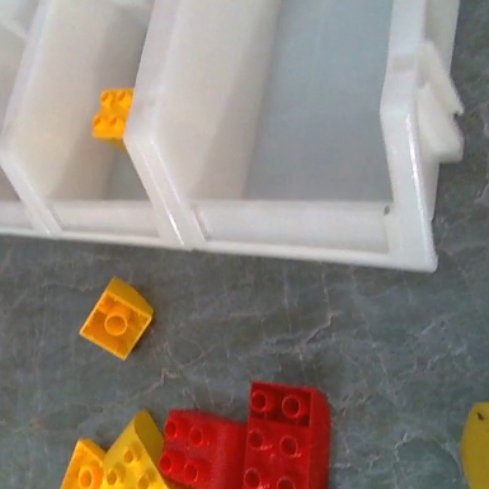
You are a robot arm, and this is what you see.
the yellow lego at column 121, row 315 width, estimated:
3.2 cm
